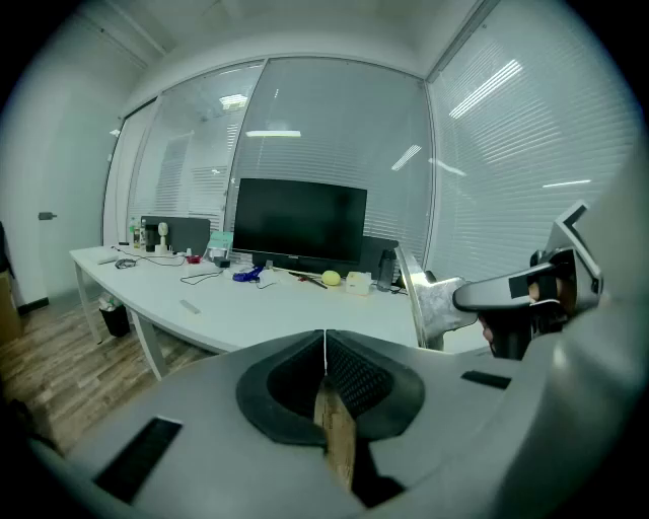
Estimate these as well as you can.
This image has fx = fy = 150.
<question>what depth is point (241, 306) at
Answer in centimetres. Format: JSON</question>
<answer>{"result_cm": 40.6}</answer>
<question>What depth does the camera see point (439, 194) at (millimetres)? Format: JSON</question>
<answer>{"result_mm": 780}</answer>
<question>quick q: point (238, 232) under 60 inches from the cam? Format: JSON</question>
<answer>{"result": true}</answer>
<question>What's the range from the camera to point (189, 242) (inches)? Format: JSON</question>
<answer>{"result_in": 30.9}</answer>
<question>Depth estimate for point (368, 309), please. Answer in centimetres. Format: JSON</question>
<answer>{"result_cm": 50.1}</answer>
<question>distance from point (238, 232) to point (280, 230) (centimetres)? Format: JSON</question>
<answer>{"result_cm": 20.4}</answer>
